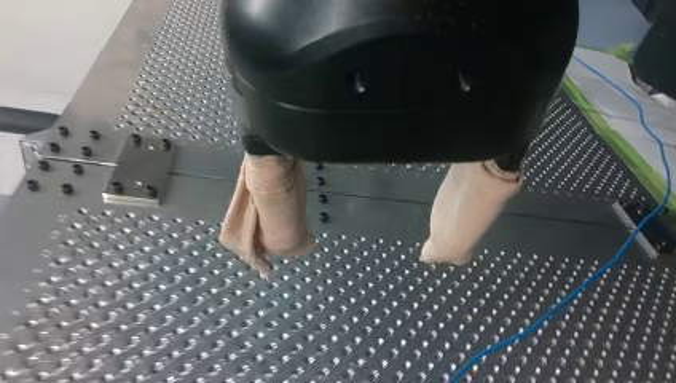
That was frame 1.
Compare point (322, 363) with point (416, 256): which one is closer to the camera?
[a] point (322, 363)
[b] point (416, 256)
[a]
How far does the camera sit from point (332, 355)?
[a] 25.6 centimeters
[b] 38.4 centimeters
[b]
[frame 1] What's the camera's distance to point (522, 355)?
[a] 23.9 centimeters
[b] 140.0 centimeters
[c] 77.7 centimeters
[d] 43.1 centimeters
[d]
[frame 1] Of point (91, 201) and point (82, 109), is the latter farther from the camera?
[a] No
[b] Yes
[b]
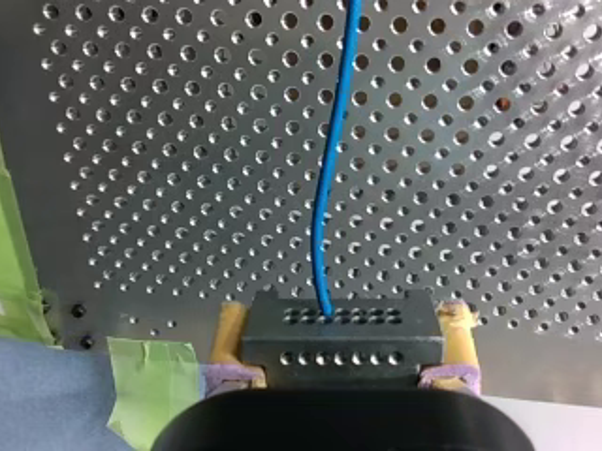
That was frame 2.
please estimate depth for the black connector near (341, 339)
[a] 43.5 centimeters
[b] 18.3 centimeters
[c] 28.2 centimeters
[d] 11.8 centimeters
[d]
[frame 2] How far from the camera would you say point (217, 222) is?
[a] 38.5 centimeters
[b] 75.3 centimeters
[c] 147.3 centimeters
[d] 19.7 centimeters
[a]
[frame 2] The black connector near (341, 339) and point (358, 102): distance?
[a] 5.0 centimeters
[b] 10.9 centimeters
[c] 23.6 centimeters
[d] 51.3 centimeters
[c]
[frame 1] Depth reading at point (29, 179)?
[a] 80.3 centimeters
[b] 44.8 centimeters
[b]
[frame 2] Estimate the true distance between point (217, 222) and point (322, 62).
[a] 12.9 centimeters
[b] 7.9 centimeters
[a]
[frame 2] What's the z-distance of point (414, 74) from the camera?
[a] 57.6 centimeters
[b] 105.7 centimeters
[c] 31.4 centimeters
[c]
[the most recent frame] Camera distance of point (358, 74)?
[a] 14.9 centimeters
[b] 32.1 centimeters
[b]
